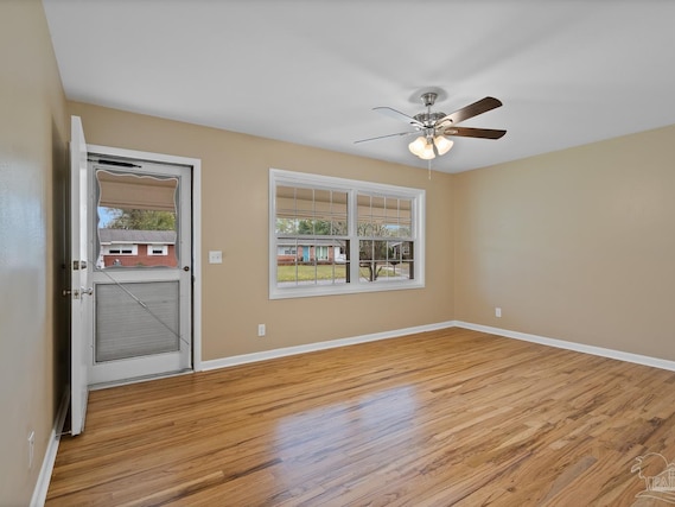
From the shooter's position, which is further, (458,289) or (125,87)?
(458,289)

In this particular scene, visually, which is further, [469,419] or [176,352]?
[176,352]

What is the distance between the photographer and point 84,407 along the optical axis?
259 cm

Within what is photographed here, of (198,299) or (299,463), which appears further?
(198,299)

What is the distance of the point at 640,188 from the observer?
3.85 meters

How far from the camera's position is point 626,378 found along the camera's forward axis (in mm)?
3423

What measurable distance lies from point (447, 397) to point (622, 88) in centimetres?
280

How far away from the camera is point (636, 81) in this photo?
271cm

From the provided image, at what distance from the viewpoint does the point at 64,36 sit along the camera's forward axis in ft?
7.22

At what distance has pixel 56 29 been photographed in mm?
2129

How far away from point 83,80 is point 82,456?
2.57 m

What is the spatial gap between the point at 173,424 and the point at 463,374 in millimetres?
2568

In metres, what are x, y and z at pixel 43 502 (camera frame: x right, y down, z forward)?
(-1.40, 1.18, 1.74)

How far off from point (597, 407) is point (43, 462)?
3.62 m

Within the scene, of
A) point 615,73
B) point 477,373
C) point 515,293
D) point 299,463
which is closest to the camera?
point 299,463

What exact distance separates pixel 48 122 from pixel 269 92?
150 centimetres

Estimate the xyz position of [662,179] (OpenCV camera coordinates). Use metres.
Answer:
(3.32, -0.75, 3.70)

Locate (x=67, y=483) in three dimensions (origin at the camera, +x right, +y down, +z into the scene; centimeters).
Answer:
(-139, 119, 189)

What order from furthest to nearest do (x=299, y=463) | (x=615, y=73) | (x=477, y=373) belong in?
1. (x=477, y=373)
2. (x=615, y=73)
3. (x=299, y=463)

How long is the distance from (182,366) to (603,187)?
16.3 feet

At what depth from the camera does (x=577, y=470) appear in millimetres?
1991

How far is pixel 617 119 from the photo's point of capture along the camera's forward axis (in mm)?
3468

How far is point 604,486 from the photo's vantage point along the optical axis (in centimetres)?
186
